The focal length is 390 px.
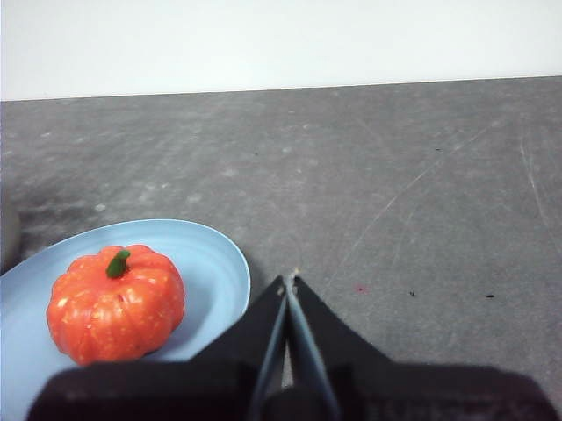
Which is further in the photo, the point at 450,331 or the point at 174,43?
the point at 174,43

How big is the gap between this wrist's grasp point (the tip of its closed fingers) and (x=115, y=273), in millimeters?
155

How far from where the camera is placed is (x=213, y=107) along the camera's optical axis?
0.692 metres

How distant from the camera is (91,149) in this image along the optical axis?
1.884 ft

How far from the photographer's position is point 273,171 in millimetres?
470

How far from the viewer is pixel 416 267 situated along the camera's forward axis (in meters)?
0.311

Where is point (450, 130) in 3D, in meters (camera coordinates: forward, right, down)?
(0.522, 0.214, -0.104)

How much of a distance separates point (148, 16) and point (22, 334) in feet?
2.029

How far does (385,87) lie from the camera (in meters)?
0.707

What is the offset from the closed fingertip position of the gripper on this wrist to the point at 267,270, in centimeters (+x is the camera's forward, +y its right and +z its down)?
(19.0, -1.7, 2.4)

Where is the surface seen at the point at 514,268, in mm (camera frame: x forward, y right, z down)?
(300, 170, 45)

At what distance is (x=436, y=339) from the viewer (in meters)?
0.254

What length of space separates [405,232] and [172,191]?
258 millimetres

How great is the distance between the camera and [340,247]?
33.9cm

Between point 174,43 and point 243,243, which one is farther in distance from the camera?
point 174,43

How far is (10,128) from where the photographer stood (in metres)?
0.684

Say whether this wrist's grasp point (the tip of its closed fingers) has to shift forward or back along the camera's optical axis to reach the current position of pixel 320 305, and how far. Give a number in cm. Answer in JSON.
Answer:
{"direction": "back", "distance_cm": 3.0}

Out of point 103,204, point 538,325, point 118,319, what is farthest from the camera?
point 103,204

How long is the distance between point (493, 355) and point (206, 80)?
2.256 ft

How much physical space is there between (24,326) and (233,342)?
280 mm

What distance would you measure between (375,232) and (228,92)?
519mm

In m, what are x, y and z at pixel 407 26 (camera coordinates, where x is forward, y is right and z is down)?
(0.671, 0.200, -0.309)

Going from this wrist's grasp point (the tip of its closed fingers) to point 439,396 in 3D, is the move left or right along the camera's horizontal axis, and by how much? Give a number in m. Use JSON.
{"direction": "right", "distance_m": 0.020}

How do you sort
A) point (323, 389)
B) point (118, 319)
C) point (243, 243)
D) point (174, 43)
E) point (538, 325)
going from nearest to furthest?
point (323, 389), point (118, 319), point (538, 325), point (243, 243), point (174, 43)

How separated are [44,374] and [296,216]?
232 mm

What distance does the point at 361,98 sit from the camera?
0.666m

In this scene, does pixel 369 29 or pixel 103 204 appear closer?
pixel 103 204
